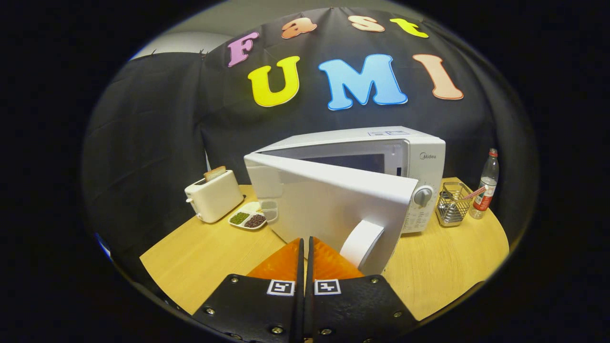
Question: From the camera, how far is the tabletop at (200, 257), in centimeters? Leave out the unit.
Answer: 30.4

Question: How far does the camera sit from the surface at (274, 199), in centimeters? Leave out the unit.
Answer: 26.1

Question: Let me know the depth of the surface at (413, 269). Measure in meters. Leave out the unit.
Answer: 0.193

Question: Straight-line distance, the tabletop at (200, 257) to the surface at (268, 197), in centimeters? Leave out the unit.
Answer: 32.1

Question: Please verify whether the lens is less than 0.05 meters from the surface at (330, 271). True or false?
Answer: false

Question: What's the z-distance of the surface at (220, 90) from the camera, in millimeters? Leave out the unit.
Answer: 692

